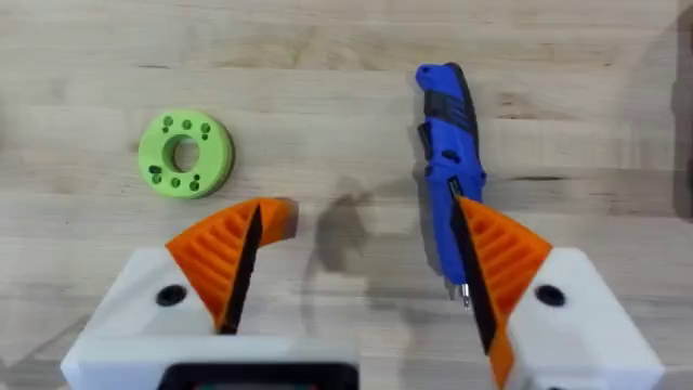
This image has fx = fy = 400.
### From this vantage point, how far off is the green disc located at (181, 125)?
38.6 cm

### Is the green disc located at (181, 125) more than 3.9 cm wide, edge to edge? (yes/no)
yes

